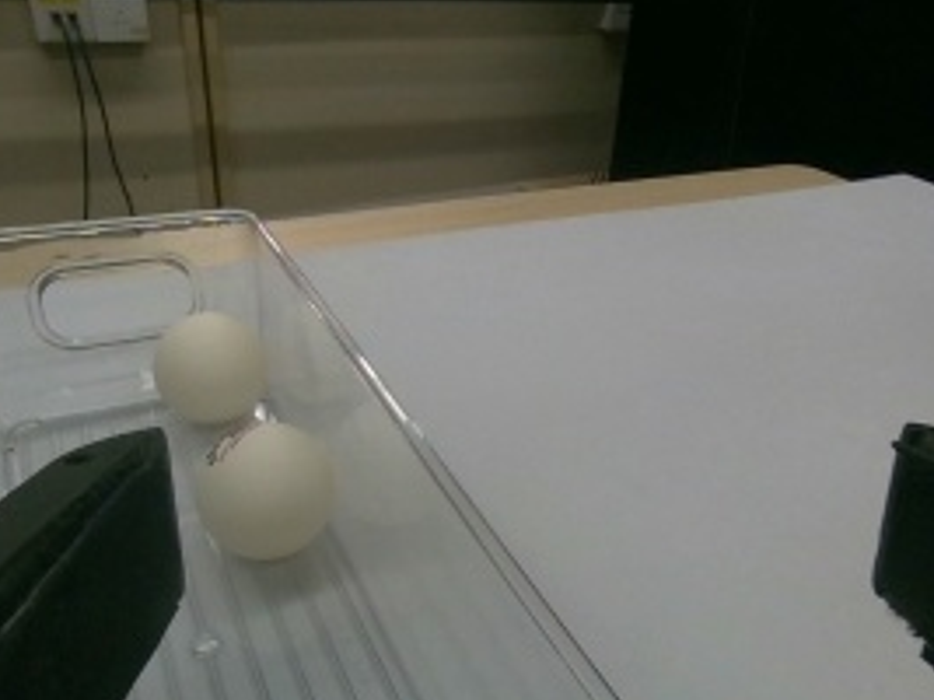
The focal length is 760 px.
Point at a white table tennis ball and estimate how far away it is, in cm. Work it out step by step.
Position in the image: (208, 358)
Edge pixels: (155, 367), (264, 367)
Size in the image = 264 − 155 = 109 px
Actual size ≈ 3.8 cm
Distance from the camera = focal length × actual size ÷ size in the image = 760 × 3.8 ÷ 109 = 26.5 cm
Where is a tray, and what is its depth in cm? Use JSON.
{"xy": [372, 691], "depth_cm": 19.8}
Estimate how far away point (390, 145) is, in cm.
160.0
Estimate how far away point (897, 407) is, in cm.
33.4
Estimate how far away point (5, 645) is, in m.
0.059
